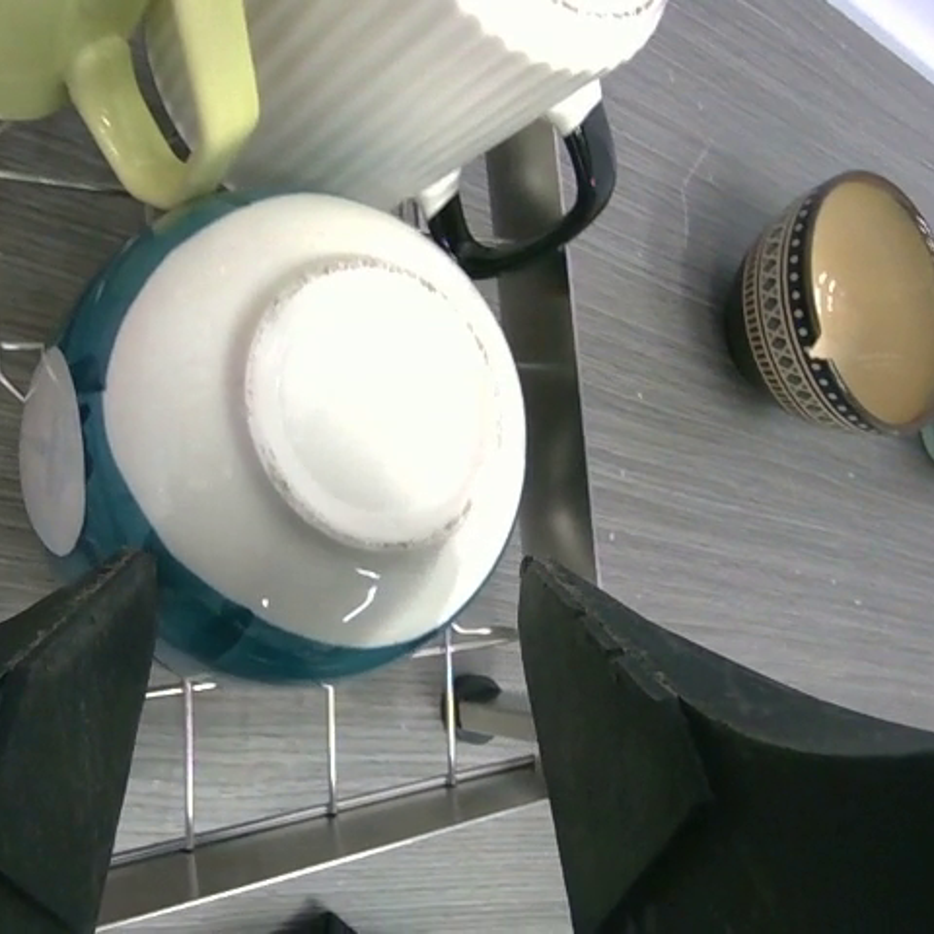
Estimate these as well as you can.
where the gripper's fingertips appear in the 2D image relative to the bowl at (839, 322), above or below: below
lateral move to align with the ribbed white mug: right 1.3 centimetres
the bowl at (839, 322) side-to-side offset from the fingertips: right 19.7 centimetres
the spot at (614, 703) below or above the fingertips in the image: below
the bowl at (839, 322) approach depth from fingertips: 17.6 centimetres
